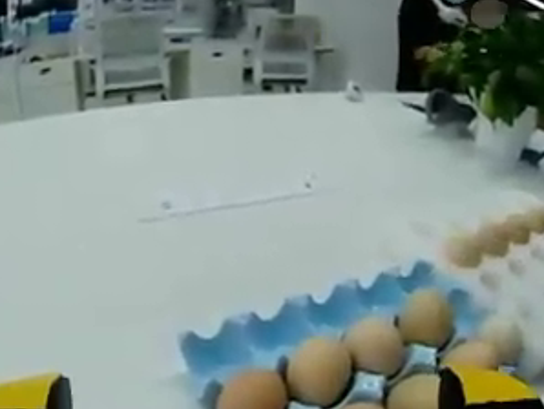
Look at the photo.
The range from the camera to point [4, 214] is 43 cm.
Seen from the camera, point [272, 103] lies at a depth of 100 cm.
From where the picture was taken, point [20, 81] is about 197 cm away.
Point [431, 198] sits 54 cm from the camera.
